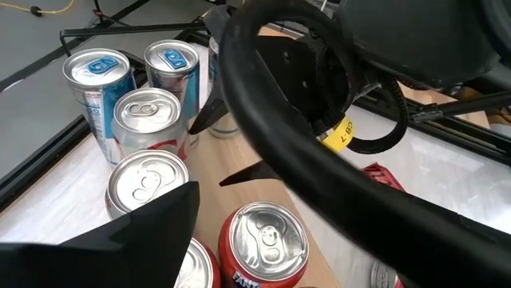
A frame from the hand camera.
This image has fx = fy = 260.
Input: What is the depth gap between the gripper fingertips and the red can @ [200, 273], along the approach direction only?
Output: The remaining forward travel before the fingers are even with the red can @ [200, 273] is 2.1 centimetres.
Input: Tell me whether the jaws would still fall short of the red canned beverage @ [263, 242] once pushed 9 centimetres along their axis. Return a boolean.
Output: false
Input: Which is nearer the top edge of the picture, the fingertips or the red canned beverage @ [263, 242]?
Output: The fingertips are nearer the top of the picture than the red canned beverage @ [263, 242].
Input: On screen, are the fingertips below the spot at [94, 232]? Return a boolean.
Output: False.
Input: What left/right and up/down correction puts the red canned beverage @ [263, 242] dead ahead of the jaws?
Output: For a straight-on approach to the red canned beverage @ [263, 242], shift the end effector 0.6 centimetres left and 6.2 centimetres down.
